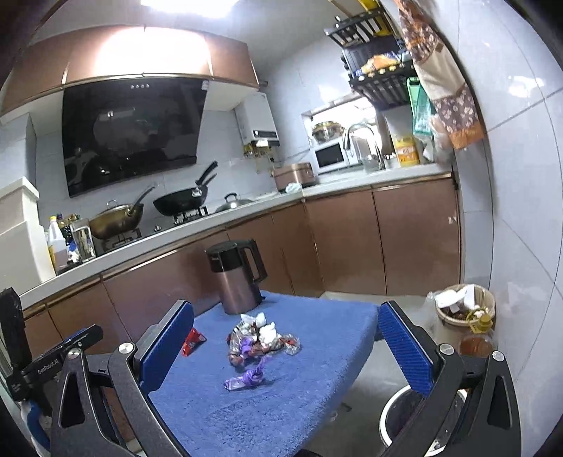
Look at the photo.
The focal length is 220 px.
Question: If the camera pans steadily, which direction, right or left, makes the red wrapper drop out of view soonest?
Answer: Right.

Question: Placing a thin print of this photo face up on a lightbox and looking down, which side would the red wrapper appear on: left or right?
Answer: Left.

